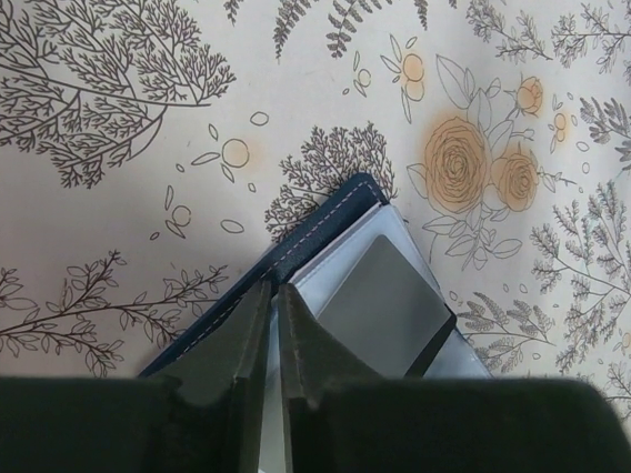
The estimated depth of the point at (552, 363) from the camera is 0.250 m.
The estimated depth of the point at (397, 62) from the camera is 0.178 m.
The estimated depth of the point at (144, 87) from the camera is 0.129 m.
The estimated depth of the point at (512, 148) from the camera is 0.219 m.
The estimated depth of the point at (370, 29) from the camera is 0.170 m.
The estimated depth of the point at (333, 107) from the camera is 0.164 m.
